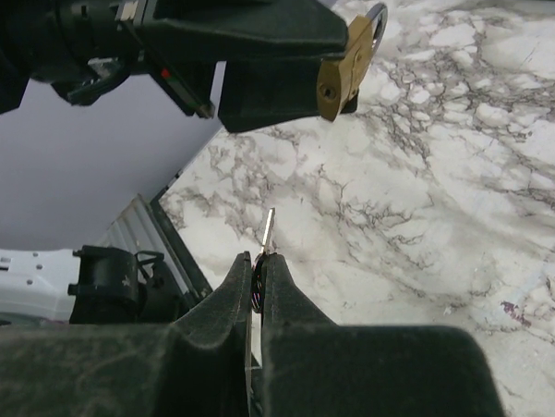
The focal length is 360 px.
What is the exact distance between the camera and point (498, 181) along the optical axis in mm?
345

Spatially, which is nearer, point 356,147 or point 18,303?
point 18,303

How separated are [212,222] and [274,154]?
0.450ft

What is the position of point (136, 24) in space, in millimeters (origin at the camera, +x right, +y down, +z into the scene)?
(-58, -75, 149)

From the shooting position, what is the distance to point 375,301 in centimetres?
35.4

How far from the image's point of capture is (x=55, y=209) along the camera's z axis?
0.634 metres

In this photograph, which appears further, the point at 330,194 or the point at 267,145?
the point at 267,145

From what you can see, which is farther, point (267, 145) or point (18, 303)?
point (267, 145)

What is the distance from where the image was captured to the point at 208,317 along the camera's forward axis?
3.24 inches

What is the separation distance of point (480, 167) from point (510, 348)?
0.568 ft

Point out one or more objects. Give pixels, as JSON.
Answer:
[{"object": "key", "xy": [271, 228]}]

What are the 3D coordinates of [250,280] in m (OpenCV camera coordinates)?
(-0.008, 0.022, 0.110)

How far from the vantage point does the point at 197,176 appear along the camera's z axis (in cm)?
62.8

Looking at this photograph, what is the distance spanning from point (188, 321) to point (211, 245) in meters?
0.450

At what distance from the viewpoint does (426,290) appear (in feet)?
1.092

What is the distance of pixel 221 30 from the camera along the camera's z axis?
0.147 m

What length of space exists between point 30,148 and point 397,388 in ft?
2.214

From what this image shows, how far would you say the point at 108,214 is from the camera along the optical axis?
692 mm
